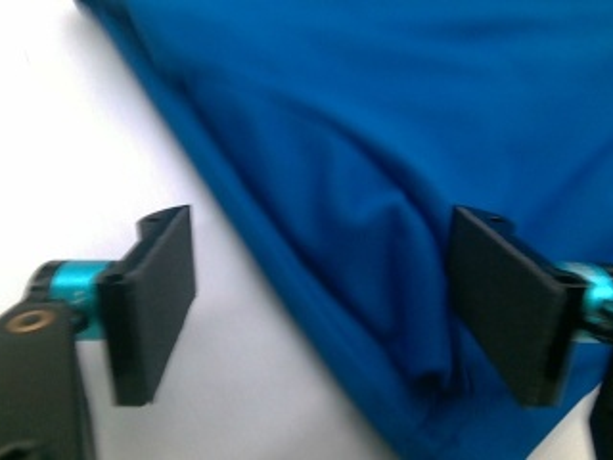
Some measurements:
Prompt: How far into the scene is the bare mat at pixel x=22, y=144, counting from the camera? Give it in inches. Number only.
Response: 5.0

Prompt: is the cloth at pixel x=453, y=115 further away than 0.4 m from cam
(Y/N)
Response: N.

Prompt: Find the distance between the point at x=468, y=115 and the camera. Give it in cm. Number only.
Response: 16.5

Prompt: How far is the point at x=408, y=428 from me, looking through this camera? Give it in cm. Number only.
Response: 9.0

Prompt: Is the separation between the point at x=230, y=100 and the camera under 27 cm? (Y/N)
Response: Y.

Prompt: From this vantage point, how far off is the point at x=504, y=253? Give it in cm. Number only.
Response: 8.4

